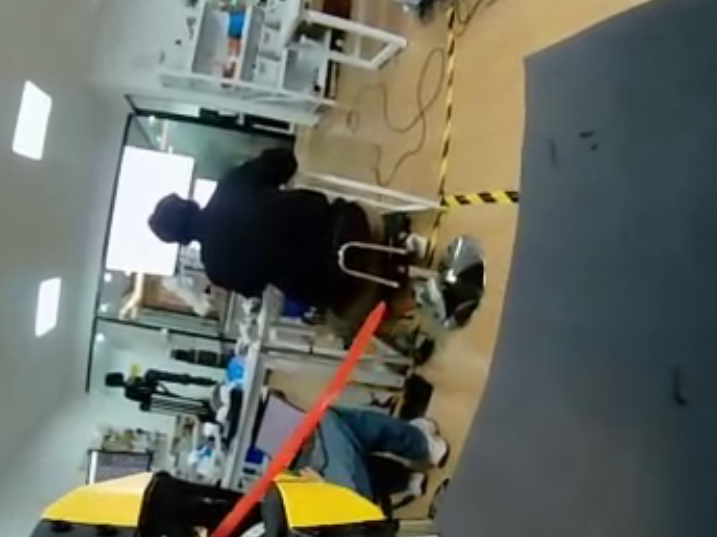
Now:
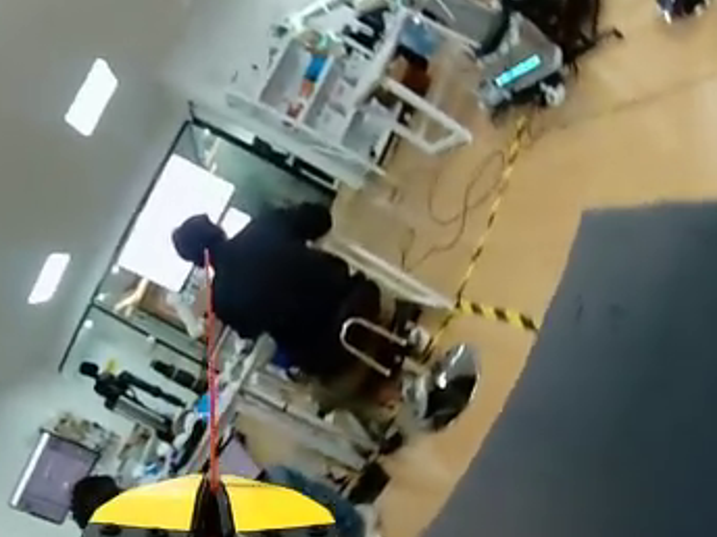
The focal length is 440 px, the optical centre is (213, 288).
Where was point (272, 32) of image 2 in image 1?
[184, 3]
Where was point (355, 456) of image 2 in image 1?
[393, 376]
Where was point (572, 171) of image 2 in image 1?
[512, 43]
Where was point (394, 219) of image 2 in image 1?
[357, 141]
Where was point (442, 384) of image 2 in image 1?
[453, 279]
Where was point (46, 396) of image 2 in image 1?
[83, 418]
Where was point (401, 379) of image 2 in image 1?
[411, 287]
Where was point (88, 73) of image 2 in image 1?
[21, 99]
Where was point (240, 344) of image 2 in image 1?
[248, 304]
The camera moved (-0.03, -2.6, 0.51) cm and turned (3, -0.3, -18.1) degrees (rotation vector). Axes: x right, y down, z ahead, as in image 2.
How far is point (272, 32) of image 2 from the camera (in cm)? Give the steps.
Same point in image 1: (184, 3)
Lens distortion: too large to triangulate
Depth: about 406.5 cm
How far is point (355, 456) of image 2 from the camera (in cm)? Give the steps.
Same point in image 1: (393, 376)
Lens distortion: too large to triangulate
Depth: about 186.2 cm
